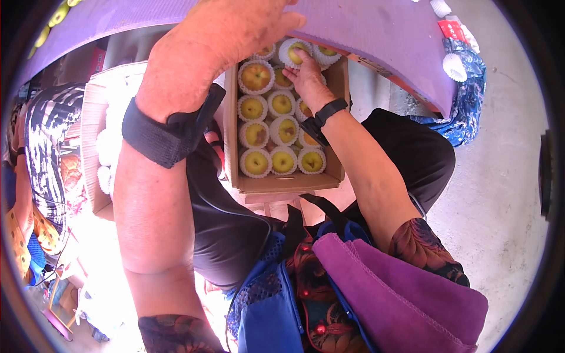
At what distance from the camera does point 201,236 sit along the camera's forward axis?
20.2cm

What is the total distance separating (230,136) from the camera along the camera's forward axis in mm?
374

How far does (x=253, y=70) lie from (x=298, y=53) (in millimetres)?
109

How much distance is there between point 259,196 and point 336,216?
13.61 inches

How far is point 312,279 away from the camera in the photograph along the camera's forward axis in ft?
0.667

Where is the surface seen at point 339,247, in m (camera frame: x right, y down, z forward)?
(0.071, 0.083, 0.186)

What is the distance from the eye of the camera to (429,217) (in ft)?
1.517

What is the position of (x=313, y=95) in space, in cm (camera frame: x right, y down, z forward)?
(6.9, -15.0, 31.4)

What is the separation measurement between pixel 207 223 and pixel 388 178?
0.871 feet

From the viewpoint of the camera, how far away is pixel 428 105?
11.44 inches

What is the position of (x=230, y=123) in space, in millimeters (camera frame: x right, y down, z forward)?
(-99, -110, 368)

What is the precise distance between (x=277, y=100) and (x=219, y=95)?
1.106ft

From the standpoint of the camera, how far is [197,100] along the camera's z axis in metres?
0.093

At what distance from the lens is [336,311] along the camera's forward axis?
141mm

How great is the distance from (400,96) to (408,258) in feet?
2.578

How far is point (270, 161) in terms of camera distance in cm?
48.8

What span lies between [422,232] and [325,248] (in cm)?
12.2

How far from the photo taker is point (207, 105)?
150mm
